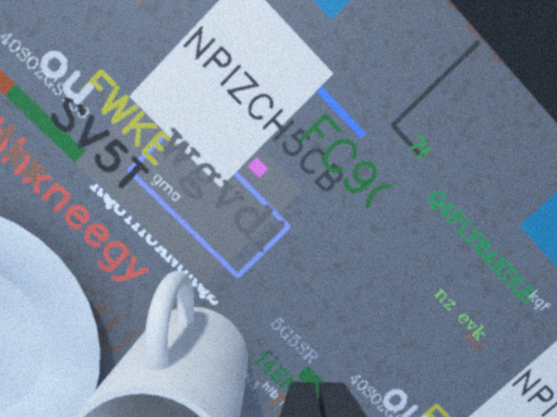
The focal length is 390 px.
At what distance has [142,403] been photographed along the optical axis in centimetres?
24.4

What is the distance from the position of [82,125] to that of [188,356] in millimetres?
157

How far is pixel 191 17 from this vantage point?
242 millimetres

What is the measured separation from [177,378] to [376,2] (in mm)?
235

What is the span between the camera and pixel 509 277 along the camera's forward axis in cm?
25.7

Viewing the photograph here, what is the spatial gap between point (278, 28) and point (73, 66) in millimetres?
128

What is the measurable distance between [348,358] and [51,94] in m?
0.255

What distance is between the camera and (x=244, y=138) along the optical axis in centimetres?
24.9

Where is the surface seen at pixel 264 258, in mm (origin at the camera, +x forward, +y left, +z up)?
(256, 9, -33)

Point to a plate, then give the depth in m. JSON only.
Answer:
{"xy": [4, 348], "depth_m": 0.257}

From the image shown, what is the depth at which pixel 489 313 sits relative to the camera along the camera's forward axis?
0.852 feet

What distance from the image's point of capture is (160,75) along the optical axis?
0.245 m

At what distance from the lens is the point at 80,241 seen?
10.03 inches

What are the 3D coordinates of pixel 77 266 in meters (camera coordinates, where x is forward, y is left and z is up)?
(0.256, 0.131, -0.038)

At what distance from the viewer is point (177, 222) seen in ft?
0.832
